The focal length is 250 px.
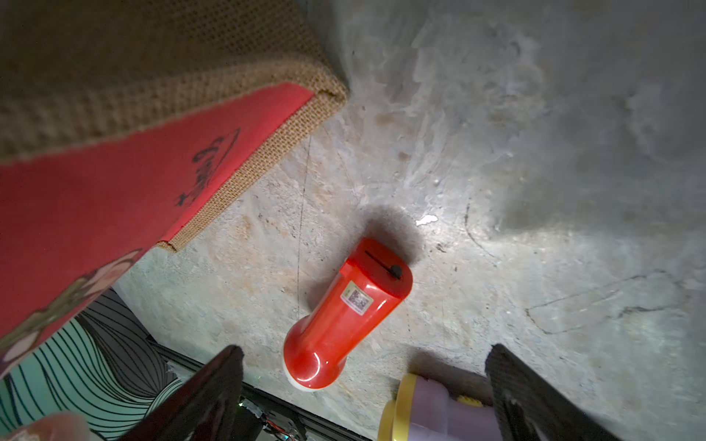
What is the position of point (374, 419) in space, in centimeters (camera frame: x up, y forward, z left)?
(-19.6, 25.9, -1.5)

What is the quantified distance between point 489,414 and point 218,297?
0.870 feet

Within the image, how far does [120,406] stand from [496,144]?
756 mm

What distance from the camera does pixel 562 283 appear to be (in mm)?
113

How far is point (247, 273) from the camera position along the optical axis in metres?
0.223

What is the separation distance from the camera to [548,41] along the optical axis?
79mm

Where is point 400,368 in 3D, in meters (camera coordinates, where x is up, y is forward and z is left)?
(-0.110, 0.195, -0.032)

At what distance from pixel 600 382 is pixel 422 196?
0.131 m

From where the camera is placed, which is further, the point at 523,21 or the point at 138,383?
the point at 138,383

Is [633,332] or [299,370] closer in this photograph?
[633,332]

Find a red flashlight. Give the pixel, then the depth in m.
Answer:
[346,312], 0.135 m

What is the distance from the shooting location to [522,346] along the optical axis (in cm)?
13.8

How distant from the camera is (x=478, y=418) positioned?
153 mm

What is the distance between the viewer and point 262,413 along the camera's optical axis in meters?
0.371

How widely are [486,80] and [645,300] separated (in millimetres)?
107

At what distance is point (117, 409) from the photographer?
48.6 centimetres

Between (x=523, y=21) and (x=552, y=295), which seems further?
(x=552, y=295)

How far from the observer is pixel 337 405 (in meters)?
0.279
